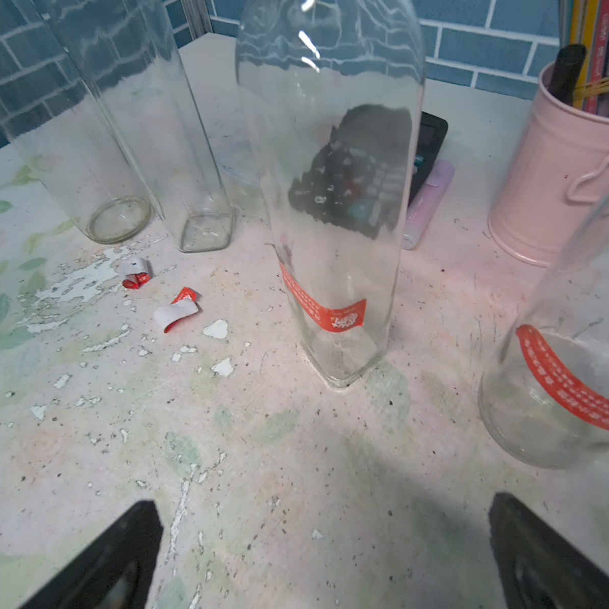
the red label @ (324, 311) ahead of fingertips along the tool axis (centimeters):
9.9
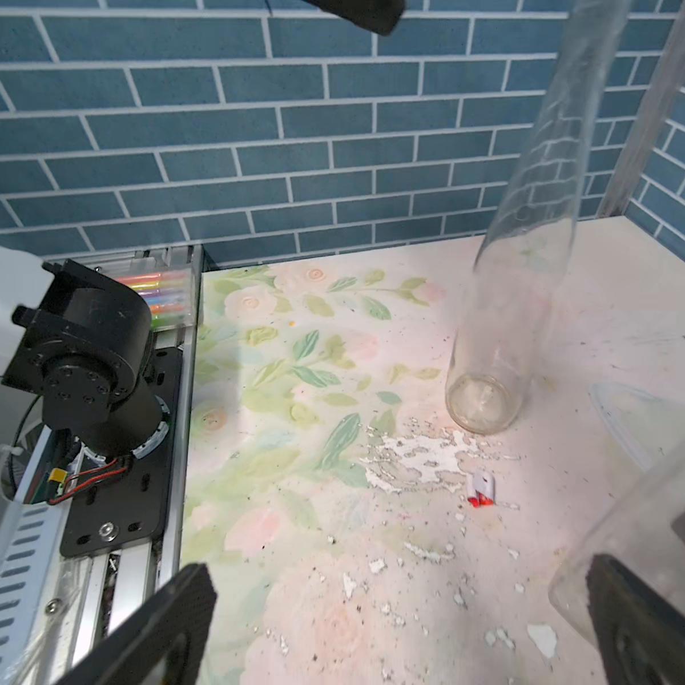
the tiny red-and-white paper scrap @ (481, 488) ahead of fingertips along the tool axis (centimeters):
18.9
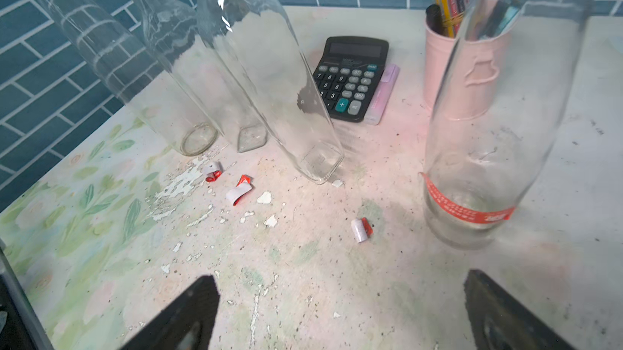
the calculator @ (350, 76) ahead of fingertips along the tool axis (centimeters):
36.4
